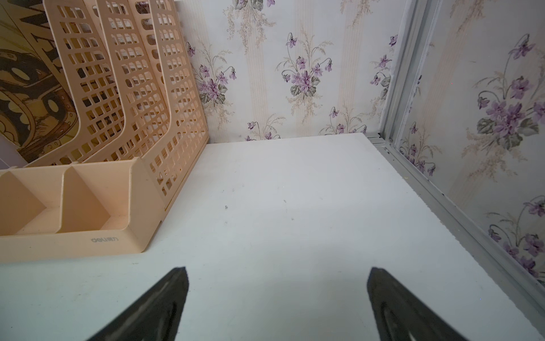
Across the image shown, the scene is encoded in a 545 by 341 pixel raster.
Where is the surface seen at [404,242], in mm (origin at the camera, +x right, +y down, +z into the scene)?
(158, 83, 231)

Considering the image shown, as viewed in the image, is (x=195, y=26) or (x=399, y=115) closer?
(x=195, y=26)

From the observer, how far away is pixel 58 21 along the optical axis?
315 millimetres

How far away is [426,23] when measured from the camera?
38.0 centimetres

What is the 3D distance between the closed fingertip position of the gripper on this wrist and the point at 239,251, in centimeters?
15.5

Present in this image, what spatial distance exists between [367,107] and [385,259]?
1.282 ft

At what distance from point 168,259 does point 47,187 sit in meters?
0.196

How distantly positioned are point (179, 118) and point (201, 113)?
0.116m

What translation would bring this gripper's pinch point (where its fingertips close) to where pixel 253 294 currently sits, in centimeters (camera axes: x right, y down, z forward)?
(-2.2, 6.9, 10.1)

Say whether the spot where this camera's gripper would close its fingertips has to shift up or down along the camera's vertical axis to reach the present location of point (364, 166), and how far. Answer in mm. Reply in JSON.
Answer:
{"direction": "up", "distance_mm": 56}

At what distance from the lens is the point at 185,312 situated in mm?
188

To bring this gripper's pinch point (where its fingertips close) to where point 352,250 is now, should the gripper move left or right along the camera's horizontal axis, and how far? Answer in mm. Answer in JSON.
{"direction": "right", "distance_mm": 93}

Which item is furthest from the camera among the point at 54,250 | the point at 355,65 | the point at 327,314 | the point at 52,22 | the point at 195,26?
the point at 355,65

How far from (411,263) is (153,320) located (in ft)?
0.808

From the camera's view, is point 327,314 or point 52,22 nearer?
point 327,314

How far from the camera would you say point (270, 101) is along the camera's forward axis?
1.606ft

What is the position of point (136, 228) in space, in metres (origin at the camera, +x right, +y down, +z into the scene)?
(-0.167, 0.067, 0.232)

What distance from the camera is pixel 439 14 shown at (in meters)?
0.353

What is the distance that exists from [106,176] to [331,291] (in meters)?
0.303

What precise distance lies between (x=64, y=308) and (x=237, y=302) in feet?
0.592

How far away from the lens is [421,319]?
6.4 centimetres

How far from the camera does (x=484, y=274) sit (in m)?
0.197

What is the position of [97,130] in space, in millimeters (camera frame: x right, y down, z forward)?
(-336, -70, 362)

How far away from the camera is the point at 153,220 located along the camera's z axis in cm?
26.0

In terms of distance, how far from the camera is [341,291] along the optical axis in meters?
0.194

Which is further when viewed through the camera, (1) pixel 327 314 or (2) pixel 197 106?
(2) pixel 197 106

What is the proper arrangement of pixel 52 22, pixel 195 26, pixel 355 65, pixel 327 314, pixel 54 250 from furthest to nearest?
pixel 355 65 > pixel 195 26 > pixel 52 22 > pixel 54 250 > pixel 327 314
